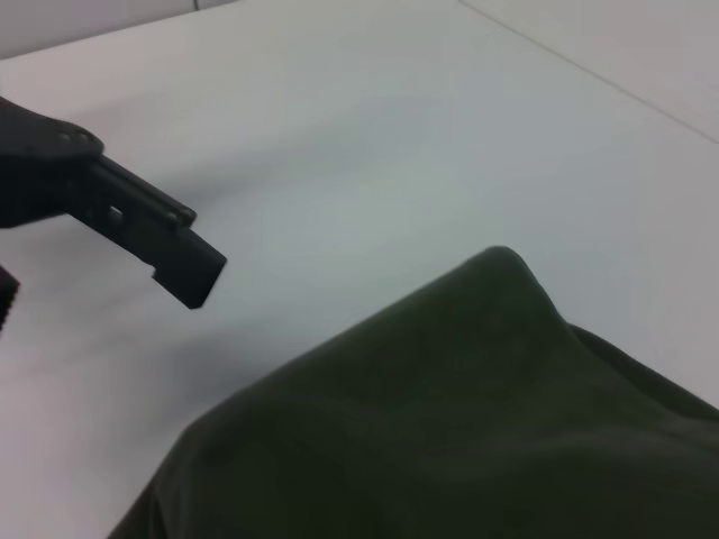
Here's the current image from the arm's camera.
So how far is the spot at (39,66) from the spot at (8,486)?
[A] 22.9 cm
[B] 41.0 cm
B
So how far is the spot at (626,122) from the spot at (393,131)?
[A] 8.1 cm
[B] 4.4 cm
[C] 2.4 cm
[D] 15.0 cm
D
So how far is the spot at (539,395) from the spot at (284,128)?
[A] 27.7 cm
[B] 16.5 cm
A
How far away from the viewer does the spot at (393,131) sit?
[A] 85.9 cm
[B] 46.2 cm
B
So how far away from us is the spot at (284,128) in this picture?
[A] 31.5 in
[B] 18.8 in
B
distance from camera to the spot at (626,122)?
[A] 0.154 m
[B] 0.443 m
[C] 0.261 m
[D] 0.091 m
B
